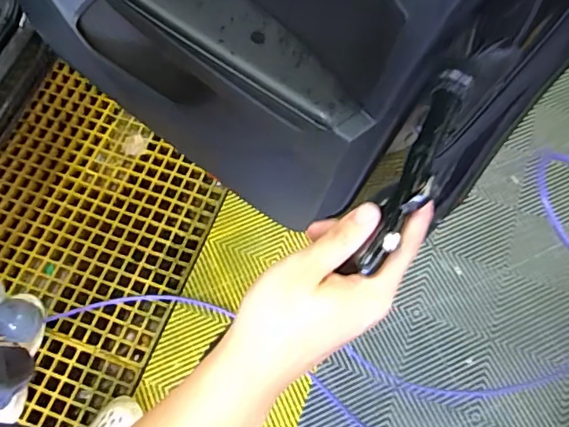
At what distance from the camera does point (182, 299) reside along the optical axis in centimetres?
138.5

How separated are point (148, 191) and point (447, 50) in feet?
3.828

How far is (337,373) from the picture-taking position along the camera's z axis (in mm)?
1305

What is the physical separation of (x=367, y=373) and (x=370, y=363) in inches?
0.96

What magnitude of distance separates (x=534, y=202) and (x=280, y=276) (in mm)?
1399

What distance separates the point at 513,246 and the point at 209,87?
108.9 centimetres

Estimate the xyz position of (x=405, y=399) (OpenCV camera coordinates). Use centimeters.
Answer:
(29.5, 45.2, 128.1)

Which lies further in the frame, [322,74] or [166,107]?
[166,107]

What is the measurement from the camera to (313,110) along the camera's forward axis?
59.0 cm

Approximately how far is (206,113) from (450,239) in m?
0.922

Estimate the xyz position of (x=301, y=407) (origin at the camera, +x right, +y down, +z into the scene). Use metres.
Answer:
(0.041, 0.467, 1.265)

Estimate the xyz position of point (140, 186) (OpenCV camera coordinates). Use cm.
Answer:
(-41.5, -7.8, 151.7)

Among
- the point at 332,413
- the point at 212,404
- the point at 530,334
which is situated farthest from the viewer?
the point at 530,334

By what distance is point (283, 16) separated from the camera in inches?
24.88

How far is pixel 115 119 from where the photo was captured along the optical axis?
1.613 meters

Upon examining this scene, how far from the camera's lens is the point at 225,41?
0.627 m

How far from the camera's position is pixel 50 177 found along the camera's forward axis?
4.986 ft

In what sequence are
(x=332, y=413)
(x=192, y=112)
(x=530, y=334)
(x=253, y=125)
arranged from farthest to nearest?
1. (x=530, y=334)
2. (x=332, y=413)
3. (x=192, y=112)
4. (x=253, y=125)

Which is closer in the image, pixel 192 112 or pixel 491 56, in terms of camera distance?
pixel 491 56

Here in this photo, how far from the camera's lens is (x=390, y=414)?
1262 millimetres

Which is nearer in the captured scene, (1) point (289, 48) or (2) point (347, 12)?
(2) point (347, 12)

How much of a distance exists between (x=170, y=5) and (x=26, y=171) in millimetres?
1082

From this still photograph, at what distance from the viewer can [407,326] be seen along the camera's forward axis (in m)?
1.368
